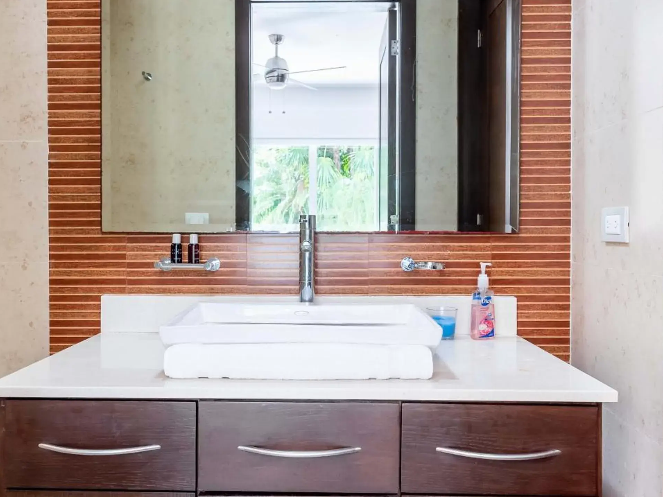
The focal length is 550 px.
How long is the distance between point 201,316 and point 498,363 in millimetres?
751

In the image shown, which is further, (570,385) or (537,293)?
(537,293)

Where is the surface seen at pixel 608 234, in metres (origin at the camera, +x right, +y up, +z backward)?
(0.65, 0.03, -1.33)

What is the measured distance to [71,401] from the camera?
3.48 feet

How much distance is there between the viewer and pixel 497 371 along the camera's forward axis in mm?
1207

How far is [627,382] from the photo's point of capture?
126cm

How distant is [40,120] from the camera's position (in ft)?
5.04

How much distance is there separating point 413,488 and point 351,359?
26 cm

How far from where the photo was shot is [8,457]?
1.06 m

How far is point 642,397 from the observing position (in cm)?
120

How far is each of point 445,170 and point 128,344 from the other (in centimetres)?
99

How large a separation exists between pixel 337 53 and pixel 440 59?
0.96 ft

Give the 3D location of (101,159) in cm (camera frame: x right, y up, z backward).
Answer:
(-66, 25, -155)

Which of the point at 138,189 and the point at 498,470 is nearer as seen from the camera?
the point at 498,470

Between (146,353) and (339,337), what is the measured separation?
488 millimetres

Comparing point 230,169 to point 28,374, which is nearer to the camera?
point 28,374

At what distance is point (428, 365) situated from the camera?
1.13m

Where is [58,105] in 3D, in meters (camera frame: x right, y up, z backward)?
(-0.78, 0.41, -1.54)

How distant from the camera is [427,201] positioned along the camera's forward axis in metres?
1.58

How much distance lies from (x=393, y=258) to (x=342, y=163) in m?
0.31

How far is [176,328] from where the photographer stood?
1.17m
